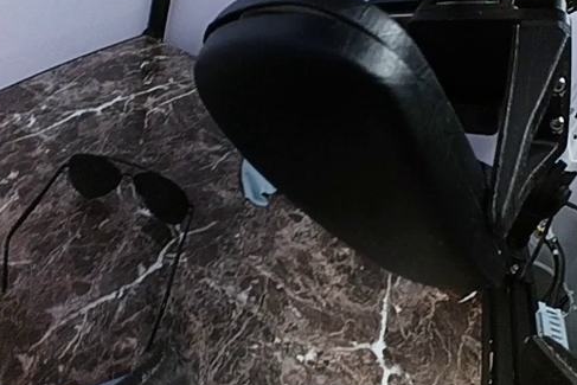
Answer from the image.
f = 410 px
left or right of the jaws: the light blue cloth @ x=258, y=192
Left
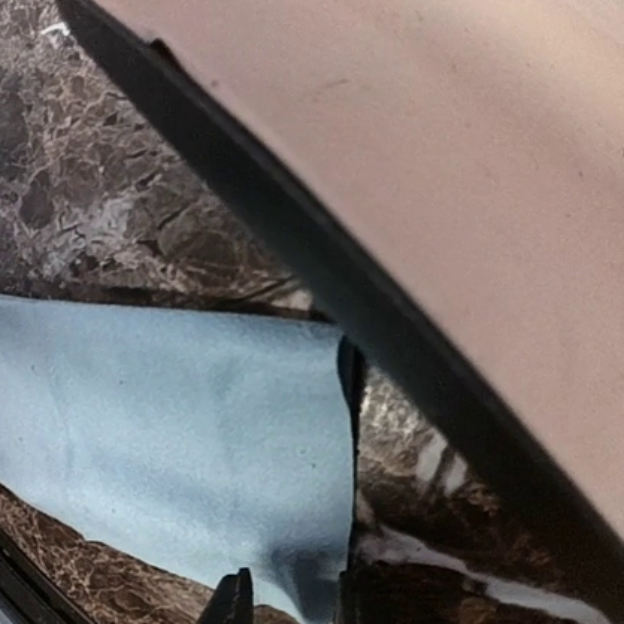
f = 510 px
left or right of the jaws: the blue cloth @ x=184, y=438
Left
